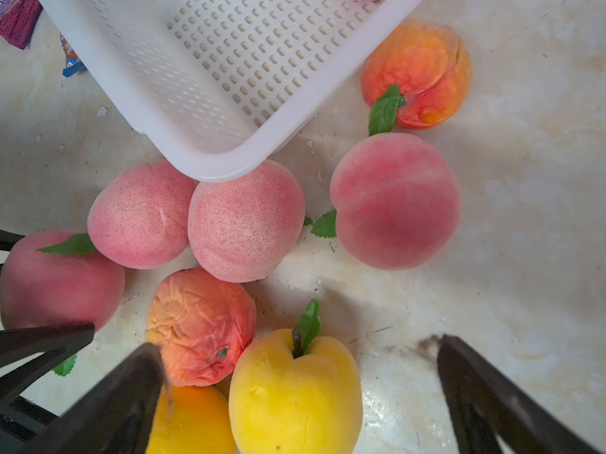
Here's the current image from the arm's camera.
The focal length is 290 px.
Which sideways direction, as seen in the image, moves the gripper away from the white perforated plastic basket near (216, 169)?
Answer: Right
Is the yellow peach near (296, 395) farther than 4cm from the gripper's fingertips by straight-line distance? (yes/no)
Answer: Yes
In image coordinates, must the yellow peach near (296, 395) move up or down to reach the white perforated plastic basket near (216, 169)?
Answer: Up
